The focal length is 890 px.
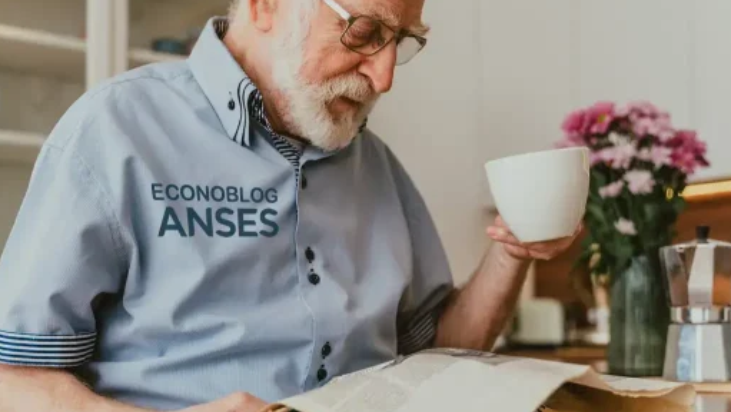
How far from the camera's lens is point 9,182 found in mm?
2029

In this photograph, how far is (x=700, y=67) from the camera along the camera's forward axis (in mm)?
1816

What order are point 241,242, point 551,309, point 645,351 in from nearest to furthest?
point 241,242 < point 645,351 < point 551,309

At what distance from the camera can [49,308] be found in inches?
32.0

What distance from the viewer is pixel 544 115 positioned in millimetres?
2142

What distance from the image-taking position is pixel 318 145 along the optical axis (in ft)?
3.30

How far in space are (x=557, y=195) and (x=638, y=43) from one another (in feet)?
3.94

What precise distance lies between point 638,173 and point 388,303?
22.7 inches

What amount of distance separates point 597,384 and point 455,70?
1.74 meters

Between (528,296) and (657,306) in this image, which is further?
(528,296)

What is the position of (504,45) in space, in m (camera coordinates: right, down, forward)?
(0.35, -0.41, 2.28)

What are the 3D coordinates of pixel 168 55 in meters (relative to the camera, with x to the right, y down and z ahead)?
(-0.46, -0.35, 2.06)

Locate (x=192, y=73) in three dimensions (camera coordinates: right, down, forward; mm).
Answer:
(-196, -150, 1014)

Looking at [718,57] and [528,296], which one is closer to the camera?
[718,57]

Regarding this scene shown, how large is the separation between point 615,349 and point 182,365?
0.76m

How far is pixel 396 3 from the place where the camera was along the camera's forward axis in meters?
0.98

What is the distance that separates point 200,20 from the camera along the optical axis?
7.38ft

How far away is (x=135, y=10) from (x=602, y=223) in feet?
4.10

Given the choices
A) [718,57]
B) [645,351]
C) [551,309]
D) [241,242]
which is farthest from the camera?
[551,309]

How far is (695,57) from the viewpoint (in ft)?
5.98

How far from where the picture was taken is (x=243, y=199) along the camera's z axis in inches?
36.9

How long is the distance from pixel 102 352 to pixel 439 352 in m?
0.33

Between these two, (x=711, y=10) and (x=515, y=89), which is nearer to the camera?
(x=711, y=10)
